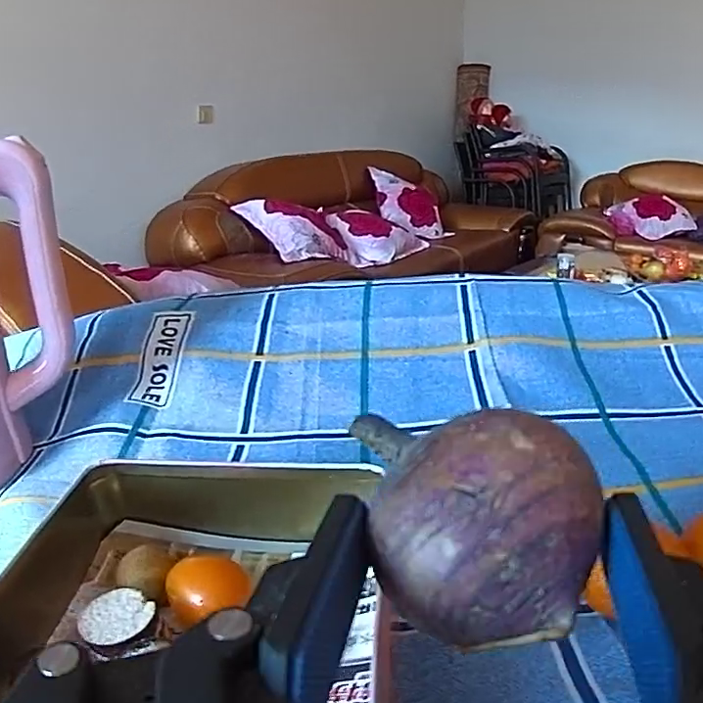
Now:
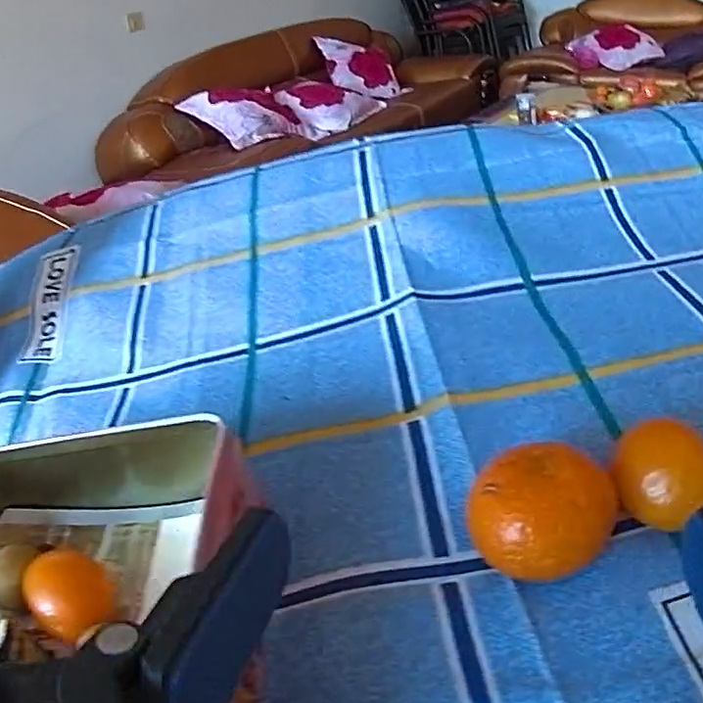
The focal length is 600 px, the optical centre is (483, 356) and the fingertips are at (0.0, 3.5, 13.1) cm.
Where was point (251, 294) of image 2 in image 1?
[362, 388]
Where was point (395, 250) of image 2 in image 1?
[492, 373]
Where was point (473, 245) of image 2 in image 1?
[558, 378]
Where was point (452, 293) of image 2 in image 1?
[542, 414]
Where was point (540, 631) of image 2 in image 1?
[632, 654]
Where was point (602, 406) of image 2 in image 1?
[666, 510]
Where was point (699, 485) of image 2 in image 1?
out of view
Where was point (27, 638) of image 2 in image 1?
[167, 623]
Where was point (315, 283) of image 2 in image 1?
[421, 389]
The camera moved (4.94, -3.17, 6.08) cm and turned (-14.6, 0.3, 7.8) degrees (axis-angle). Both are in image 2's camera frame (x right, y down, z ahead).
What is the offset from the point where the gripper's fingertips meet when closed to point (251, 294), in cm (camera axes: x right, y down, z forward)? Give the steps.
Match in image 1: (362, 388)
Lens distortion: too large to triangulate
Depth: about 33.2 cm
Right of the camera: about -13.6 cm
Down from the camera: about -3.7 cm
Offset = (right, down, depth) - fingertips = (-13.6, -3.7, 33.2) - (0.0, 3.5, 13.1) = (-13.6, -7.2, 20.1) cm
Would closing now pinch that exact spot? no
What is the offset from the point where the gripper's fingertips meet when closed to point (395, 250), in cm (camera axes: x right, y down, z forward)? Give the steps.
Match in image 1: (492, 373)
Lens distortion: small
Corrected for the turn = (492, 373) rotated by (14.6, -0.3, -7.8) degrees = (481, 217)
Shift in x = 481 - 395 = 86 px
Pixels from centre = 481 - 483 = -2 px
Depth = (focal length * move right - pixels from centre * move ahead) / shift = (600 * 4.94 - (-2) * 6.08) / 86 = (2964 - (-12.16)) / 86 = 2976.16 / 86 = 34.6 cm
Right of the camera: about -5.2 cm
Down from the camera: about -6.2 cm
Offset = (right, down, depth) - fingertips = (-5.2, -6.2, 34.6) - (0.0, 3.5, 13.1) = (-5.2, -9.7, 21.5) cm
Would closing now pinch that exact spot? no
